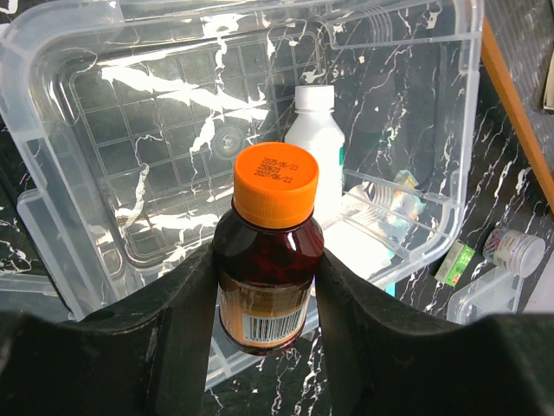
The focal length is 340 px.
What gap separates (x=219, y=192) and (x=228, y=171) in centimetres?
1.8

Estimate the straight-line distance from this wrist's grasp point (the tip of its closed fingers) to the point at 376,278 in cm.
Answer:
9.3

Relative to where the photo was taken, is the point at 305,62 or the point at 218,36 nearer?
the point at 218,36

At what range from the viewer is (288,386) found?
1.273 feet

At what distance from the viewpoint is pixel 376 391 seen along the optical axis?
6.6 cm

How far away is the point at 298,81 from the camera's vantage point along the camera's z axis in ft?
0.89

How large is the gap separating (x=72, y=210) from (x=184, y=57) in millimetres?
149

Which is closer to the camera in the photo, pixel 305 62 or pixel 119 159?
pixel 119 159

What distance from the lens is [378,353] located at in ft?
0.20

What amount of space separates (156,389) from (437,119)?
0.689 feet

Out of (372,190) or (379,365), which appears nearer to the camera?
(379,365)

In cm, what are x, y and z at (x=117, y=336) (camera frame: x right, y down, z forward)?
(-2.4, 2.0, 5.2)

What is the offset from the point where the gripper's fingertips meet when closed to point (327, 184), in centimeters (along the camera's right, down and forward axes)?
(4.6, -3.9, 11.3)

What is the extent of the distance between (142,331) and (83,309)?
0.08m

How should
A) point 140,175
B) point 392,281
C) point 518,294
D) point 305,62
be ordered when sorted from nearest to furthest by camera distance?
point 392,281 < point 140,175 < point 305,62 < point 518,294

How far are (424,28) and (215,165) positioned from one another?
0.16 m

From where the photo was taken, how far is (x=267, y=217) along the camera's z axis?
111 millimetres

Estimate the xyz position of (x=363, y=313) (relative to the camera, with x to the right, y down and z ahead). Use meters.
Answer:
(0.021, 0.023, 0.076)

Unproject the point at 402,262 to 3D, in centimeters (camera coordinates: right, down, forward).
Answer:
(8.5, 3.3, 21.7)

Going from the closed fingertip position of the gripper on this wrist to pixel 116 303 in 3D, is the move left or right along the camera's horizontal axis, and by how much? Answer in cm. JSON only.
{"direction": "left", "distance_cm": 3.7}

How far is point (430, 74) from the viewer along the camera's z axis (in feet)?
0.66

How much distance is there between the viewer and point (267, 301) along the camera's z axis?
0.427ft

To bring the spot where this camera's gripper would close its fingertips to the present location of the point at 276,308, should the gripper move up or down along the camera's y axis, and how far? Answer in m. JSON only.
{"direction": "down", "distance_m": 0.020}

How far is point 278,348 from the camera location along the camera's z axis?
0.16 metres

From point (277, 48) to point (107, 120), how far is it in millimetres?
132

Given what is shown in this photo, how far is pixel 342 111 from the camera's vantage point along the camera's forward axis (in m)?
0.30

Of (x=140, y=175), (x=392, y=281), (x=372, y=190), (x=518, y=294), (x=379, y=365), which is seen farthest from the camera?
(x=518, y=294)
